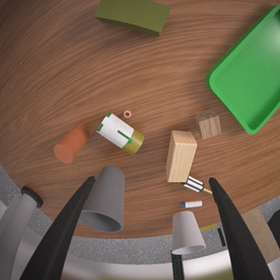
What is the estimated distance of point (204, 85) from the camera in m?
0.170

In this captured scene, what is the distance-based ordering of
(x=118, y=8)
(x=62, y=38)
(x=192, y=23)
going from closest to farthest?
(x=118, y=8) → (x=192, y=23) → (x=62, y=38)

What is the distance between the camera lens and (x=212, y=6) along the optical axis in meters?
0.109

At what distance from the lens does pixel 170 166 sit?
7.75 inches

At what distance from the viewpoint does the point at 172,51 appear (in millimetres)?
152

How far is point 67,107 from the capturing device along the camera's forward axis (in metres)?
0.204

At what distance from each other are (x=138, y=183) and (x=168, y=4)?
0.303 meters

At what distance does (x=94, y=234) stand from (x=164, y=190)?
15.81 inches

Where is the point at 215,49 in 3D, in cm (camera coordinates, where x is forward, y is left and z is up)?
(14.2, -9.6, 12.2)

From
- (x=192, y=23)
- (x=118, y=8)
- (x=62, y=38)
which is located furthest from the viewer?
(x=62, y=38)

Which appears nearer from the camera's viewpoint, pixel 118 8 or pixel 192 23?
pixel 118 8

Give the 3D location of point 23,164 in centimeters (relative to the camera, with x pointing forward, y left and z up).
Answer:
(29.2, 32.0, -6.7)

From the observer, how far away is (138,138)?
193mm

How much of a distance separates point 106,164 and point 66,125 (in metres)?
0.101

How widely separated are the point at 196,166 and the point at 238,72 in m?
0.178

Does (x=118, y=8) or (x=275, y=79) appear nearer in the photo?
(x=118, y=8)

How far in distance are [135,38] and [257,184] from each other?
16.59 inches

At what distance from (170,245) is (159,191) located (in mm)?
2513

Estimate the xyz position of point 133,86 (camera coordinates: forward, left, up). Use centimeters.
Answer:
(18.1, 1.0, 7.1)

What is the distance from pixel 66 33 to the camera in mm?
145

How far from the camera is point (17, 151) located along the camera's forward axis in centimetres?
27.1

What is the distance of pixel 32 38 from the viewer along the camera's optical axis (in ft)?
0.478
